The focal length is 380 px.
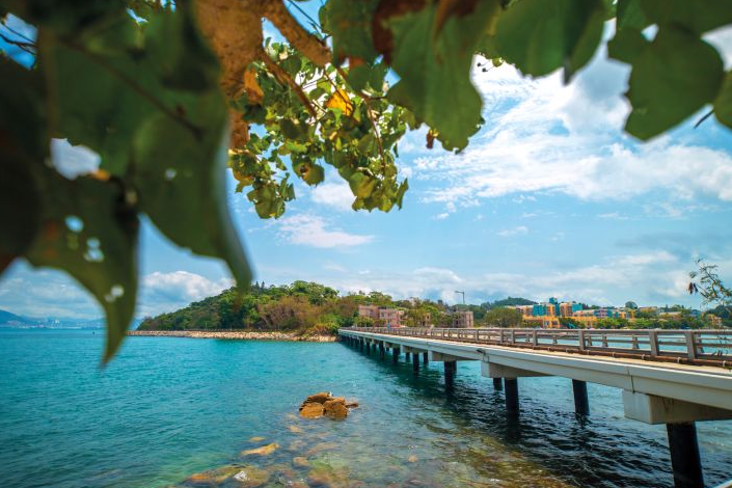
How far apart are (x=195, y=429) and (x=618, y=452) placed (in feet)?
51.1

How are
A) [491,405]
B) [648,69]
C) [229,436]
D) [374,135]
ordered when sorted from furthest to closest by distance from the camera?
[491,405]
[229,436]
[374,135]
[648,69]

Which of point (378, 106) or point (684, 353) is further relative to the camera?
point (684, 353)

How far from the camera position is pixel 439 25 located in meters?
0.42

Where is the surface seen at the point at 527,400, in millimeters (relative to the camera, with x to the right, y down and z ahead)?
(8179, 7904, 18745)

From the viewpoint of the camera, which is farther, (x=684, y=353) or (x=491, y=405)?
(x=491, y=405)

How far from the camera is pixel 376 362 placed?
126 ft

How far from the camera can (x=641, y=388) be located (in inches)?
297

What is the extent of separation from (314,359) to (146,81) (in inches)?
1740

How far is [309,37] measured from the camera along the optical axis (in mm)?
1505

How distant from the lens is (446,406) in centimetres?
1727

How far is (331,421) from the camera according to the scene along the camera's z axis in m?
15.3

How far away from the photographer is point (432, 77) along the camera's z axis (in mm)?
460

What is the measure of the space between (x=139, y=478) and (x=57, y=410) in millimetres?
15475

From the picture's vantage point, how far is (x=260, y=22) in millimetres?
1167

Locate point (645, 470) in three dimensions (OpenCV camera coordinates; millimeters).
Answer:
(7203, 5857, 9442)

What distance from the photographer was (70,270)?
1.00 ft

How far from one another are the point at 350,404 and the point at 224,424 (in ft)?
18.2

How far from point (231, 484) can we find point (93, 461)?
6324 millimetres

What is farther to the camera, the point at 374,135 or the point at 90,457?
the point at 90,457

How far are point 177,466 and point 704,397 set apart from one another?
13351mm

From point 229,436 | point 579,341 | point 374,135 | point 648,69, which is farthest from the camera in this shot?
point 229,436

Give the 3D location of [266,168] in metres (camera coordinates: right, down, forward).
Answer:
(-0.60, -0.45, 2.34)
